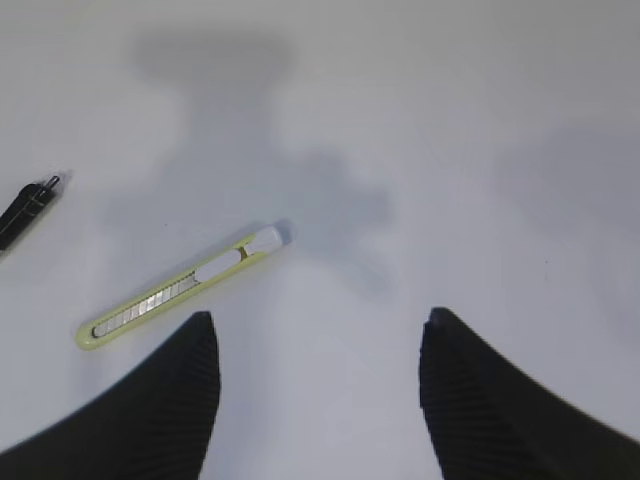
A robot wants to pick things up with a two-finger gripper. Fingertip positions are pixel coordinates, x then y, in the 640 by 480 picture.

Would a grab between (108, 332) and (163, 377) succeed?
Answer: No

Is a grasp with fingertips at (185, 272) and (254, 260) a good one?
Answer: No

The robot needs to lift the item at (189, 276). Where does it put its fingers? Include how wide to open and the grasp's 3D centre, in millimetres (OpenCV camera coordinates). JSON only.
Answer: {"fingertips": [[173, 256], [227, 300]], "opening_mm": 41, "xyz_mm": [-70, 34, 283]}

